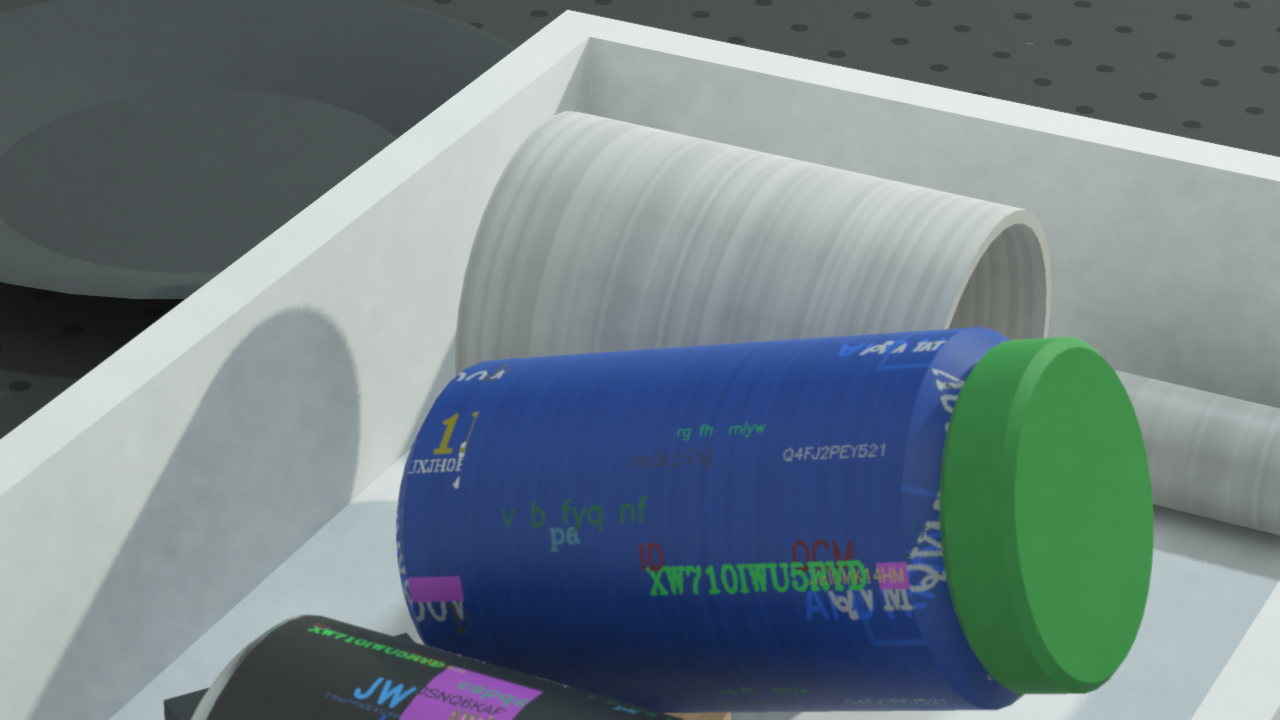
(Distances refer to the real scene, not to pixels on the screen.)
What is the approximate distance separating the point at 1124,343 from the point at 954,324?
0.253 ft

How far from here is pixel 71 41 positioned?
42.19 inches

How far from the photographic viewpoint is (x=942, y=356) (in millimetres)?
672

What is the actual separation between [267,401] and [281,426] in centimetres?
1.1

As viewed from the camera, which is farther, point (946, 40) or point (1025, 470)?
point (946, 40)

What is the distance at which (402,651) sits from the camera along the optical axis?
0.672 metres

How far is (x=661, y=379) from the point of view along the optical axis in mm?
699

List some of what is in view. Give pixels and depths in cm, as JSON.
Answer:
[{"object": "plate", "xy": [199, 126], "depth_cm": 104.3}]

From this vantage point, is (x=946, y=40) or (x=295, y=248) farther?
(x=946, y=40)

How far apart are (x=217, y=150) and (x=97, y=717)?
28.8 cm

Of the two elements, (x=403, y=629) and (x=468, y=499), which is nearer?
(x=468, y=499)

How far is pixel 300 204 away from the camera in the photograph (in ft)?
3.280

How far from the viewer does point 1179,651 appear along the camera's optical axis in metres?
0.811

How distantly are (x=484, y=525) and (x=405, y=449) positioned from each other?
183mm

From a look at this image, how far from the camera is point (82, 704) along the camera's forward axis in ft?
2.520

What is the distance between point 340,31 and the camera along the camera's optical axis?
1080 millimetres

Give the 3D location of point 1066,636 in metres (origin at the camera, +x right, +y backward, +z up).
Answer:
(0.078, -0.665, -0.050)

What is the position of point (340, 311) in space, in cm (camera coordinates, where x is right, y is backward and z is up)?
(-6.8, -83.5, 1.1)
